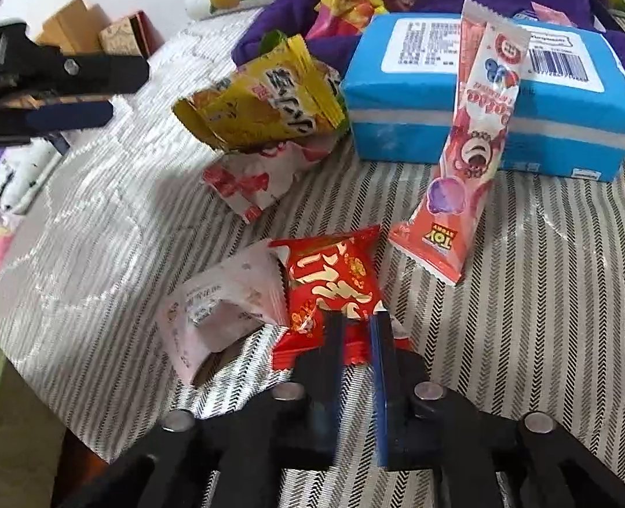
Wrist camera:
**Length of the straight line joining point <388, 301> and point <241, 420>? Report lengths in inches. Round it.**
Approximately 4 in.

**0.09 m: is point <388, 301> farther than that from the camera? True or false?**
True.

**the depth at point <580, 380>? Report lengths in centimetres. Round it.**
Approximately 11 cm.

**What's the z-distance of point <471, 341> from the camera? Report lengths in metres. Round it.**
Approximately 0.14 m.

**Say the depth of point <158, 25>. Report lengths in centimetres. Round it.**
Approximately 67 cm.

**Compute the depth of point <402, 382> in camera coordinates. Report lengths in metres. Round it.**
Approximately 0.09 m.

